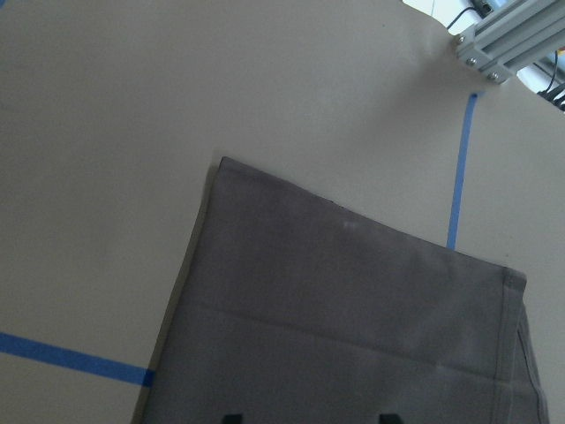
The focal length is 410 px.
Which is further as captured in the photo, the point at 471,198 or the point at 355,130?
the point at 471,198

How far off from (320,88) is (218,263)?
0.178m

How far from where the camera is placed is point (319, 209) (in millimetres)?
330

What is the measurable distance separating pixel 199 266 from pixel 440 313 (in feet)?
0.712

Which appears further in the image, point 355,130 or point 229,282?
point 355,130

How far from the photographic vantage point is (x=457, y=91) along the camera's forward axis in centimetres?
43.1

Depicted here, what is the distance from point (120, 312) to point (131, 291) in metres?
0.014

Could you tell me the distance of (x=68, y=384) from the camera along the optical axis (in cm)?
23.7

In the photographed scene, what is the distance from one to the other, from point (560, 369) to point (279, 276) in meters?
0.316

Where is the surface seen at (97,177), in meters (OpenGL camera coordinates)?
(-0.121, 0.024, -0.267)

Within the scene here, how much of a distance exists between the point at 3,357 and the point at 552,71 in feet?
2.572

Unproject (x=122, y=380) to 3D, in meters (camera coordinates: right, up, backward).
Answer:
(-0.098, -0.101, -0.249)

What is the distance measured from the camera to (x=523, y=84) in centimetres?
48.2

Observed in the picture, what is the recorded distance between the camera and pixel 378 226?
0.353 metres

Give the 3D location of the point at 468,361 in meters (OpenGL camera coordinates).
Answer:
(0.164, -0.130, -0.362)

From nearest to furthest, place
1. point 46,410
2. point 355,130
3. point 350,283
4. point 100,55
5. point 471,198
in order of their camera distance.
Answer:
point 46,410, point 100,55, point 350,283, point 355,130, point 471,198

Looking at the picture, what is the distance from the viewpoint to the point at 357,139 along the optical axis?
0.363 meters

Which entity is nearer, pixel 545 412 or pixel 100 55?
pixel 100 55

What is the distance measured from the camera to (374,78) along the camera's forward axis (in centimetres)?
38.6

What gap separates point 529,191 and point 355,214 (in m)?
0.231

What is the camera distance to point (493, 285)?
15.51 inches

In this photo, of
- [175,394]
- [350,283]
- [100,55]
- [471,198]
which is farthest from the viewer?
[471,198]

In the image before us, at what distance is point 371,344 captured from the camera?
1.069ft
